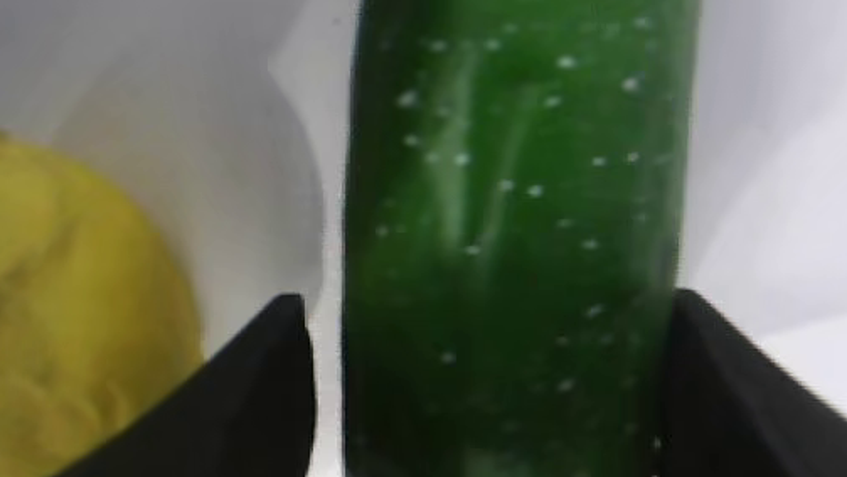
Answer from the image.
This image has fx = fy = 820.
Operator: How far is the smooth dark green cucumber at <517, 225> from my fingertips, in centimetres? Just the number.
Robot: 3.6
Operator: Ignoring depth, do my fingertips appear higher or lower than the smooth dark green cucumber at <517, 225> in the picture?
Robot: lower
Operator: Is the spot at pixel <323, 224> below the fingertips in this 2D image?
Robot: no
